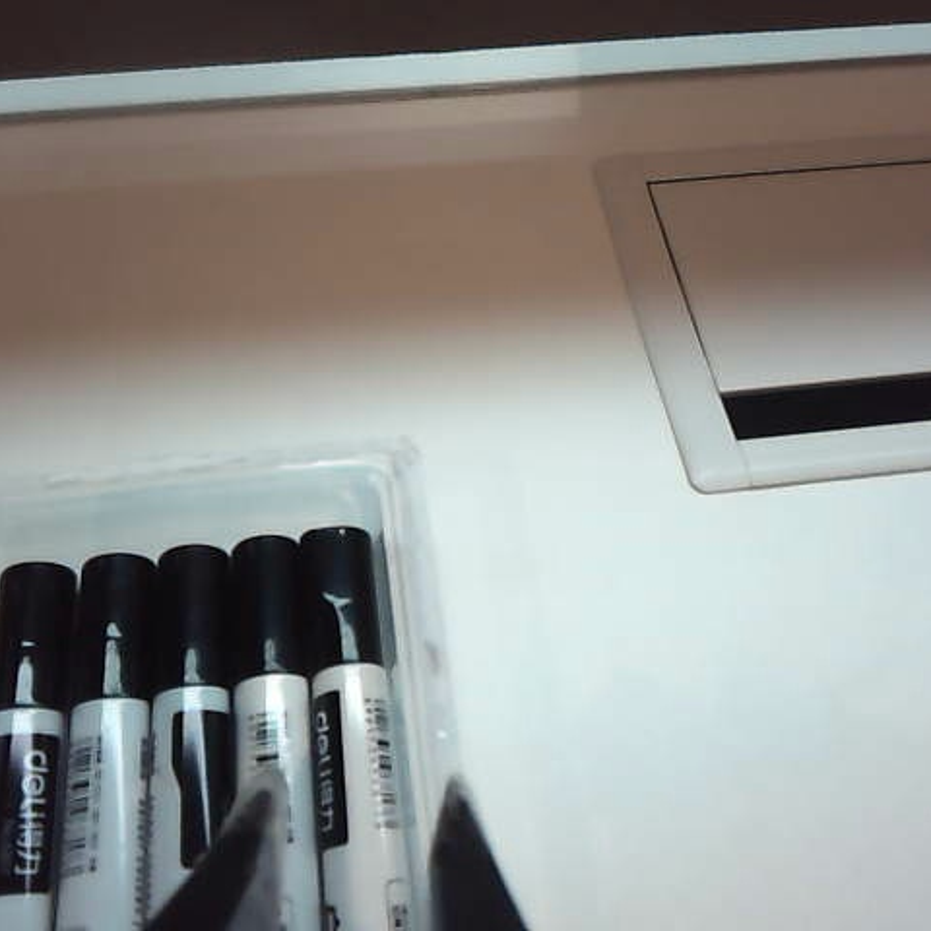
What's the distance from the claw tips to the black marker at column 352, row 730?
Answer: The distance separating the black marker at column 352, row 730 from the fingertips is 7.6 cm.
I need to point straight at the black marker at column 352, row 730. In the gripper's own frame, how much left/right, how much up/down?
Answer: To line the gripper up with the black marker at column 352, row 730 in its own frame, it should move 0.9 cm left and 4.7 cm down.
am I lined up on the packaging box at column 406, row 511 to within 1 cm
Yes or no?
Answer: No.
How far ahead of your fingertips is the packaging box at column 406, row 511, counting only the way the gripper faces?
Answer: In the gripper's forward direction, the gap from the tips to the packaging box at column 406, row 511 measures 10.8 cm.
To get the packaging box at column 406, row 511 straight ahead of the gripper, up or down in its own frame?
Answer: For pointing at the packaging box at column 406, row 511, the required vertical shift in the end effector's frame is down.
